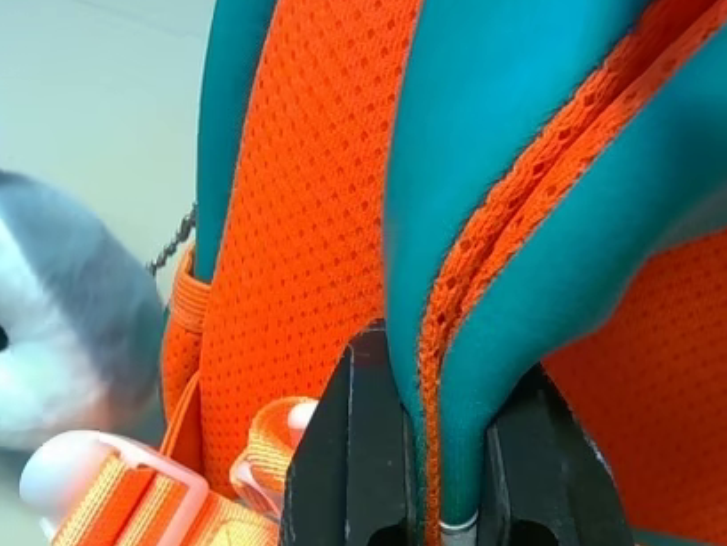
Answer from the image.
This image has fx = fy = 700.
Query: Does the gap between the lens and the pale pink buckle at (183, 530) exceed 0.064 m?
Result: Yes.
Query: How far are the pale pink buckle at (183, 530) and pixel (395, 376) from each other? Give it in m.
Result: Best guess: 0.083 m.
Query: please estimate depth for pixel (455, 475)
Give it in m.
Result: Estimated at 0.093 m.
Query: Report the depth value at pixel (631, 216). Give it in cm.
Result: Around 7.4 cm.
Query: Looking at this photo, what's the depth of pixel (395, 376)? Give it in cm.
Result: I'd estimate 9.7 cm.
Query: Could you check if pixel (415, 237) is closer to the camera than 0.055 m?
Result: No.
